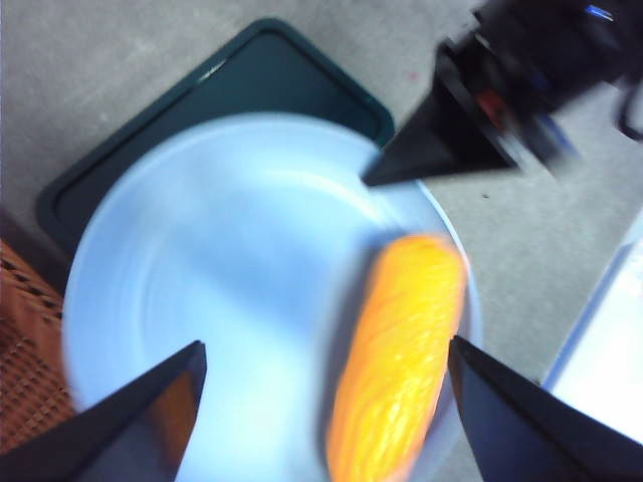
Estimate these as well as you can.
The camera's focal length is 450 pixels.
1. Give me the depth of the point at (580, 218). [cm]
Around 43.2 centimetres
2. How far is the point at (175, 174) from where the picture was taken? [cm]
Around 23.3 centimetres
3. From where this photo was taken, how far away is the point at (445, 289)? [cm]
Around 24.4 centimetres
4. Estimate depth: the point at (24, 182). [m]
Around 0.347 metres
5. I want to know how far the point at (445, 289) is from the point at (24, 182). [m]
Around 0.318 metres
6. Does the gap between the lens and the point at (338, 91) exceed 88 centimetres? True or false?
False
